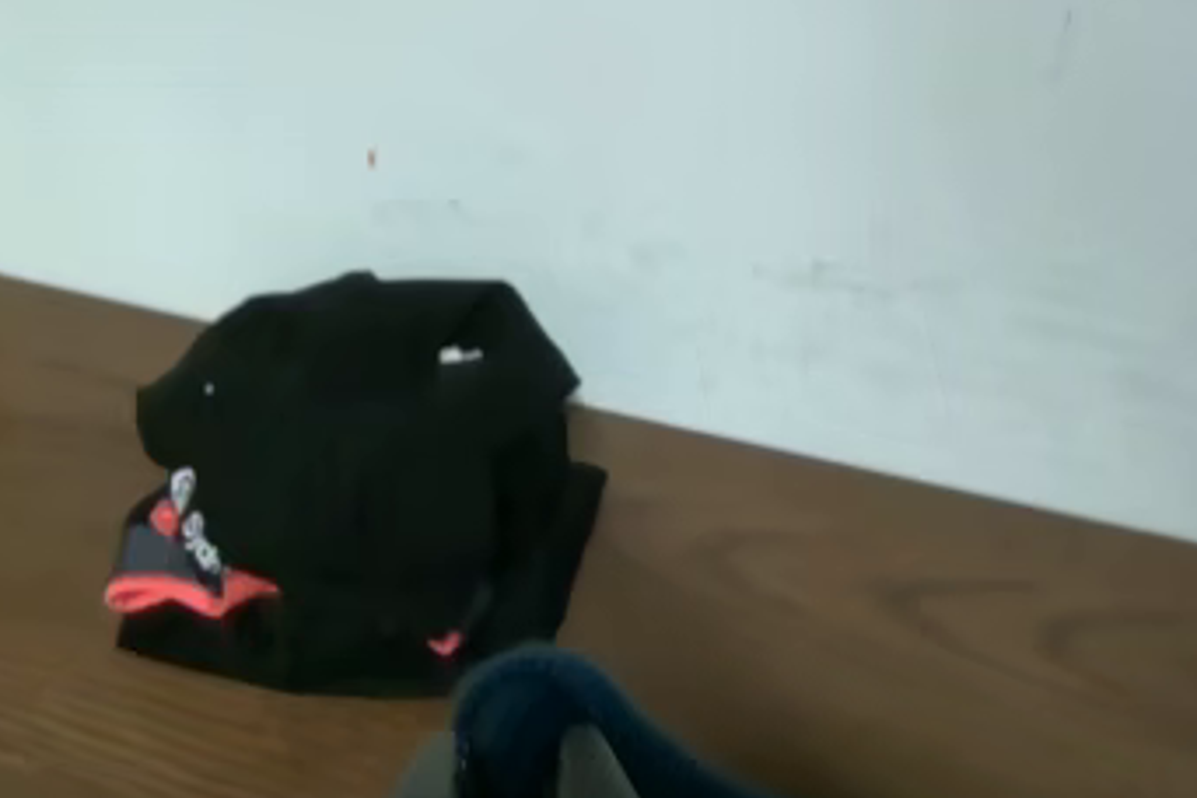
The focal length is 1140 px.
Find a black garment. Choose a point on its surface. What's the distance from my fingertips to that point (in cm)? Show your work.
Where the fingertips would meet: at (470, 784), depth ~ 9.5 cm
Black garment: at (358, 404), depth ~ 60.2 cm
Forward = object depth - fingertip depth = 60.2 - 9.5 = 50.7 cm
Right of the fingertips ~ -6.4 cm
Down from the fingertips ~ -2.2 cm
Straight-line distance = sqrt(forward**2 + right**2 + down**2) = sqrt(50.7**2 + (-6.4)**2 + (-2.2)**2) = 51.1 cm
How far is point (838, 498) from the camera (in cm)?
74.2
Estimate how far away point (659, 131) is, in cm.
64.4
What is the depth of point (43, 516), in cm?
70.5
